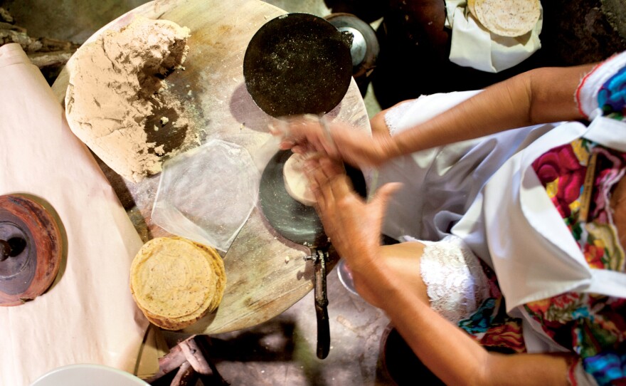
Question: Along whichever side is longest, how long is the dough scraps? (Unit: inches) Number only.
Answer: 9.8

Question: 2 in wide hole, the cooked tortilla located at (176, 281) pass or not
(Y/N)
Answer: N

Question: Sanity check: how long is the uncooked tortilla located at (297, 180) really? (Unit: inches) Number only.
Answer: 3.2

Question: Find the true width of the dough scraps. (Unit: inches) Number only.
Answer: 7.0

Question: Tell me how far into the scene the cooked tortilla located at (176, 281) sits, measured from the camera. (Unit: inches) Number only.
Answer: 25.8

